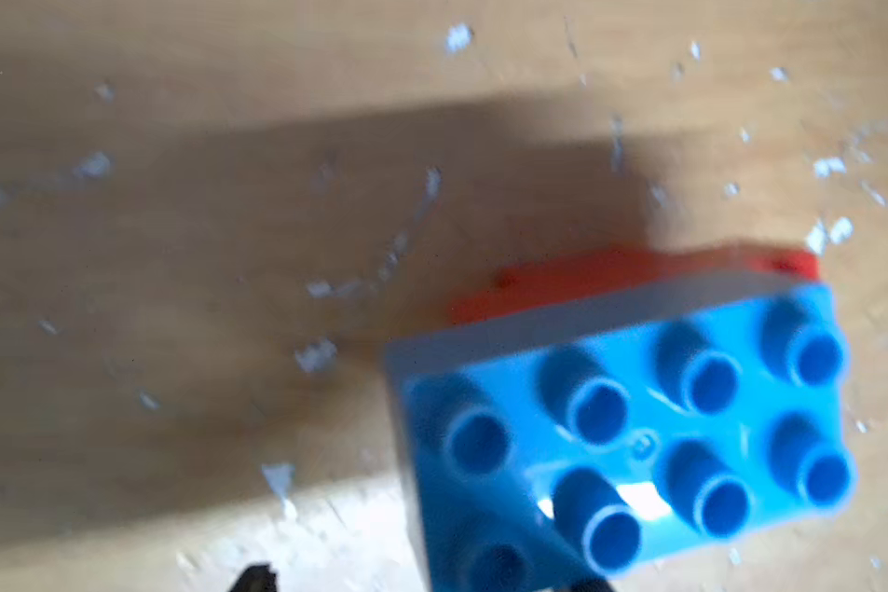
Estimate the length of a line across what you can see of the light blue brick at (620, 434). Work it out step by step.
Real size ≈ 6.4 cm
Endpoints: (407, 485), (842, 382)
Size in the image = √((842 − 407)² + (485 − 382)²) = 447 px
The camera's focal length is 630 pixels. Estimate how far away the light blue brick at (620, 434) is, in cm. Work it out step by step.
Distance from the camera = focal length × real size ÷ size in the image = 630 × 6.4 ÷ 447 = 9.0 cm
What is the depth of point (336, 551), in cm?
13.8
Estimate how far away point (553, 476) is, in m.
0.087
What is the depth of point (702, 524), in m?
0.088
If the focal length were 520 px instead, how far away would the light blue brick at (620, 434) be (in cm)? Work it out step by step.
Distance from the camera = focal length × real size ÷ size in the image = 520 × 6.4 ÷ 447 = 7.4 cm
